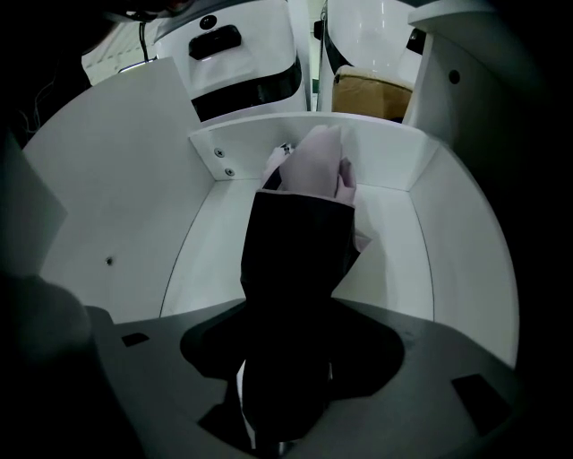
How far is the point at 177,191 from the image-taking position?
0.127 metres

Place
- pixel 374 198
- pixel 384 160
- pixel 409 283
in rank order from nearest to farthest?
pixel 409 283, pixel 384 160, pixel 374 198

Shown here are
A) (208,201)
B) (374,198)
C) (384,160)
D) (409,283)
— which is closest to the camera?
(409,283)

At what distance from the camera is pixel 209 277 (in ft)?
0.400

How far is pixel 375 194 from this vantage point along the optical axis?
144 millimetres

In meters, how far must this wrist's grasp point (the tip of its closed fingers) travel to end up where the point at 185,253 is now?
0.122

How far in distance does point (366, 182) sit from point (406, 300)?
0.137 meters

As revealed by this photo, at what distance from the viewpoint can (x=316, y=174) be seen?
0.265 feet

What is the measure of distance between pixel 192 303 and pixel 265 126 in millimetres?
191

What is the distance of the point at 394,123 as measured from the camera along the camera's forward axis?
0.086 m

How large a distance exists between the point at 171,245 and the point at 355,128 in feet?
0.750

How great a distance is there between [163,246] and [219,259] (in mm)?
69

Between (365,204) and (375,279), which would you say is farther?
(365,204)

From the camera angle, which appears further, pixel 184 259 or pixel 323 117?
pixel 184 259

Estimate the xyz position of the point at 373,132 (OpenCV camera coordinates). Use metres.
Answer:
(0.080, -0.092, 0.098)

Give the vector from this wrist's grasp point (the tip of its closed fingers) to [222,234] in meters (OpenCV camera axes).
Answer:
(-0.067, -0.048, 0.036)

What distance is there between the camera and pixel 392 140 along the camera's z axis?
9.8 cm

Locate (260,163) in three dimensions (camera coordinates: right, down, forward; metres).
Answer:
(-0.035, -0.081, 0.153)

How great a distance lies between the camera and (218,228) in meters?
0.148

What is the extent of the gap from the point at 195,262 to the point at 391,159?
242 millimetres

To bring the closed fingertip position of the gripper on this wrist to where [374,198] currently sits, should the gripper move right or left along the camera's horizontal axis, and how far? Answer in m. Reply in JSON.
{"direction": "right", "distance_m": 0.109}

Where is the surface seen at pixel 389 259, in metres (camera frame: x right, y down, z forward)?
(0.097, 0.028, 0.110)

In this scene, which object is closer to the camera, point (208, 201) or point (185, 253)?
point (185, 253)

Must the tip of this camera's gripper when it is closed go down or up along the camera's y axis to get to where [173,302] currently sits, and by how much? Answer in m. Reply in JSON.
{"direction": "down", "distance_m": 0.027}

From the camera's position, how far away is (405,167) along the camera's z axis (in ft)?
0.379

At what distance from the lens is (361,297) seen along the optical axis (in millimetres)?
101

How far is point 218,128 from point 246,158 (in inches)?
1.82
